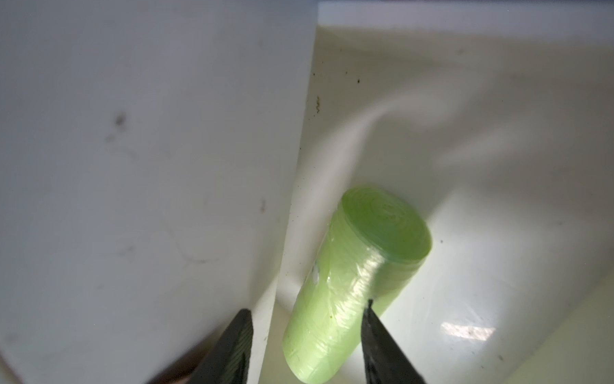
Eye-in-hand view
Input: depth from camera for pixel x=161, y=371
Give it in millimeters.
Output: ~80 mm
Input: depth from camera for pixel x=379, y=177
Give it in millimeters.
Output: ~145 mm
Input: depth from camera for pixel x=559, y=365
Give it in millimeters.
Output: ~108 mm
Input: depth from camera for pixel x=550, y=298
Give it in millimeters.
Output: ~104 mm
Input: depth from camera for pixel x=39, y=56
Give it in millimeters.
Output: ~33 mm
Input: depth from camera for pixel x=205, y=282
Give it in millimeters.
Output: ~78 mm
